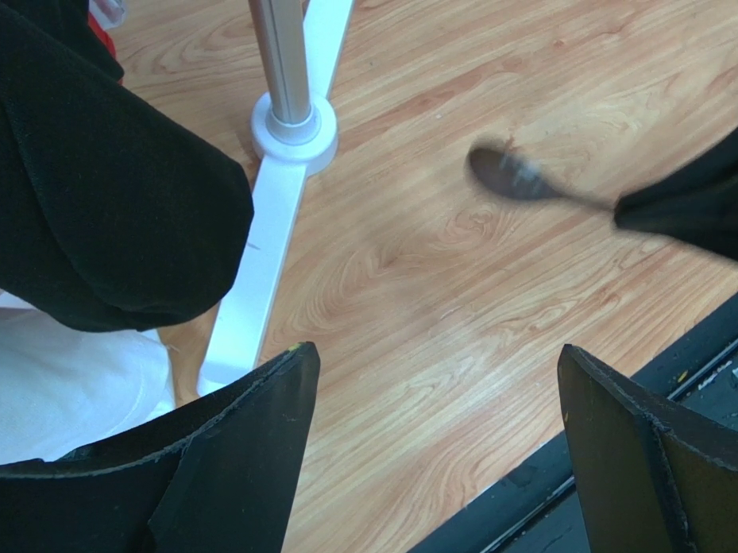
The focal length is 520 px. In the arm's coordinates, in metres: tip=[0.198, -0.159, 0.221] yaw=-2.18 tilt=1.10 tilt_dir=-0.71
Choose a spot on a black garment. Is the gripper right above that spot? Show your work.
Black garment: pixel (67, 179)
Going straight down, the gripper lands at: (372, 383)
Gap right in the picture ≈ -0.091 m
Gap up in the picture ≈ 0.034 m
Picture right, in the arm's axes = (cos(yaw), sin(yaw)) = (cos(-2.18), sin(-2.18)) = (-0.572, -0.820)
Picture up, in the arm's axes = (-sin(yaw), cos(yaw)) = (0.820, -0.572)
Move = gap right · picture right + gap up · picture up = -0.091 · (-0.572, -0.820) + 0.034 · (0.820, -0.572) = (0.080, 0.055) m
Goal = tip + move = (0.198, -0.159) + (0.080, 0.055) = (0.278, -0.104) m
Length of the move = √(0.080² + 0.055²) = 0.097 m
Lined up (within 0.02 m)? 0.097 ≥ 0.02, so no
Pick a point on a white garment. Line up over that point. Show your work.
White garment: pixel (20, 394)
Going straight down, the gripper lands at: (372, 383)
Gap right in the picture ≈ -0.129 m
Gap up in the picture ≈ -0.013 m
Picture right, in the arm's axes = (cos(yaw), sin(yaw)) = (cos(-2.18), sin(-2.18)) = (-0.572, -0.820)
Picture up, in the arm's axes = (-sin(yaw), cos(yaw)) = (0.820, -0.572)
Move = gap right · picture right + gap up · picture up = -0.129 · (-0.572, -0.820) + (-0.013) · (0.820, -0.572) = (0.063, 0.113) m
Goal = tip + move = (0.198, -0.159) + (0.063, 0.113) = (0.261, -0.046) m
Length of the move = √(0.063² + 0.113²) = 0.129 m
Already lined up (within 0.02 m)? 0.129 ≥ 0.02, so no
